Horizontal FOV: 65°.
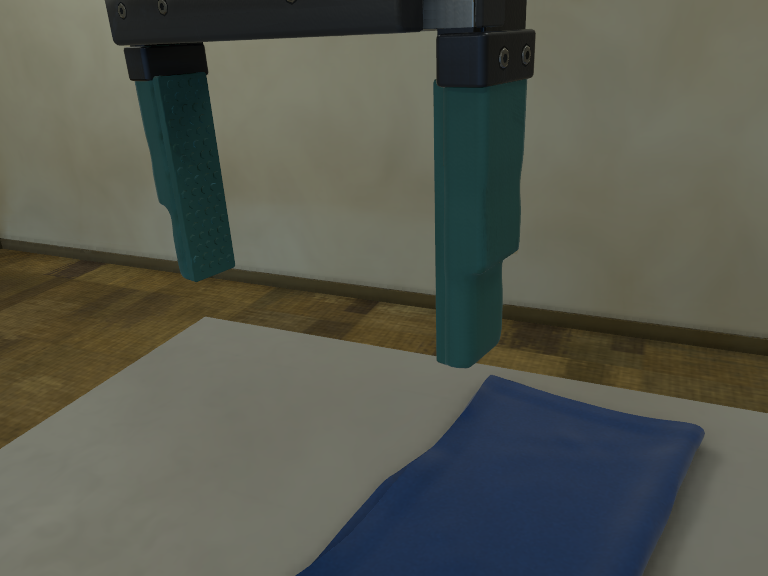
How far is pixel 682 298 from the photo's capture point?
2.019 meters

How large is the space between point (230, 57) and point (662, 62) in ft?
5.134

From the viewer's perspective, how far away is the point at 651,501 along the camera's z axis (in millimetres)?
368

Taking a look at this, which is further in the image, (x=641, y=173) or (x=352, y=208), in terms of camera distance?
(x=352, y=208)

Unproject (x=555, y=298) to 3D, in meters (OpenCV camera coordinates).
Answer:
(0.630, 0.039, 2.200)

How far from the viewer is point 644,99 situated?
6.036 ft

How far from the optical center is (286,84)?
2307mm

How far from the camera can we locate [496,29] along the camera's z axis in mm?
129

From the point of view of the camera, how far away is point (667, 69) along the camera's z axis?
1.785 meters

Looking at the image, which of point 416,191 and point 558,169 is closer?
point 558,169

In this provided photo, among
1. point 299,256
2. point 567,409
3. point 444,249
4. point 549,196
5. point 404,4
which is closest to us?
point 404,4

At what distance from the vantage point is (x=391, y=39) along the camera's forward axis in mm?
2080

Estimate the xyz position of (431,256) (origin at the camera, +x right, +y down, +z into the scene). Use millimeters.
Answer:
(186, -123, 2339)

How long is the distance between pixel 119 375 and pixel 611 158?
1.766 metres

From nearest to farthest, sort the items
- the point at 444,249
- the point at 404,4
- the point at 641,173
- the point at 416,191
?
the point at 404,4 → the point at 444,249 → the point at 641,173 → the point at 416,191

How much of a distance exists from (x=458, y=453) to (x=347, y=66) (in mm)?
1992

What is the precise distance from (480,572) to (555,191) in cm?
186.6

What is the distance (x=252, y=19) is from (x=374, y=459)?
1.152 ft

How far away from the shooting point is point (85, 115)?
2.782m

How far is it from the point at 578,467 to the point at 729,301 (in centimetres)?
185.1

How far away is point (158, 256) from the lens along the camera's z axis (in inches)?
115.80

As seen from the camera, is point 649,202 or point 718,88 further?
point 649,202

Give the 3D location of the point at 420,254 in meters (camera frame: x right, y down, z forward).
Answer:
(0.144, -0.132, 2.355)
